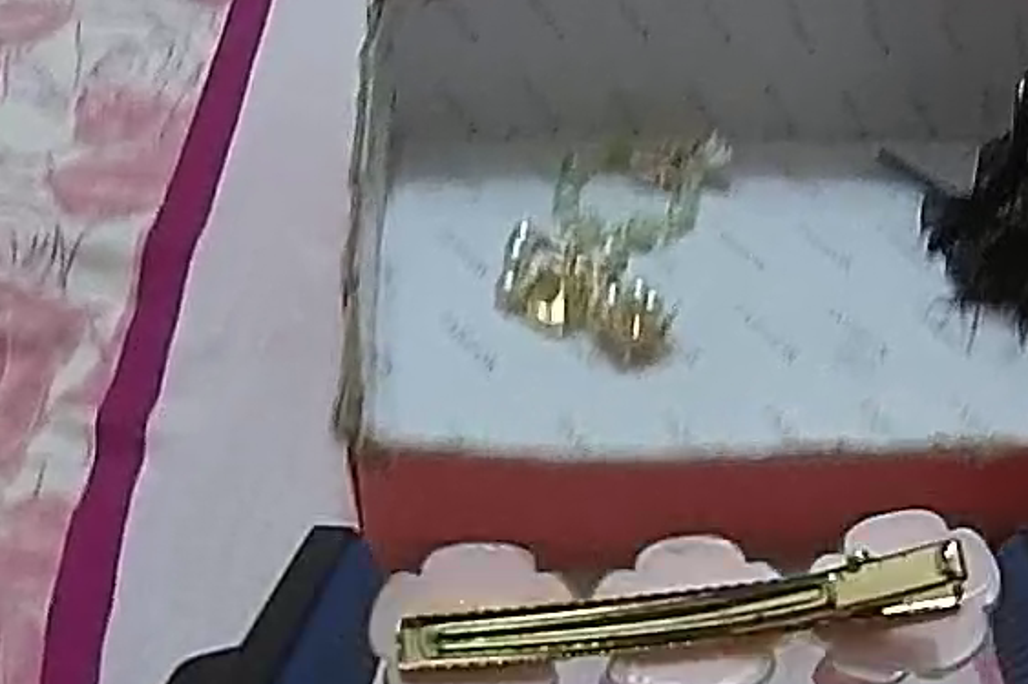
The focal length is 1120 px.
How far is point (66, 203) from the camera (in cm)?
29.6
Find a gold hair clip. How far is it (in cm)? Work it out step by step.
Pixel: (891, 588)
Endpoints: (397, 652), (967, 574)
Size in pixels = √((967 − 397)² + (652 − 574)²) = 575 px
Real size ≈ 5.9 cm
Distance = focal length × real size ÷ size in pixels = 1120 × 5.9 ÷ 575 = 11.5 cm
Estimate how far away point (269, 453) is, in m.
0.256
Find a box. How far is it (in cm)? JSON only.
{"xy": [820, 389], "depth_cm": 29.2}
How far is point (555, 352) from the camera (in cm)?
28.9
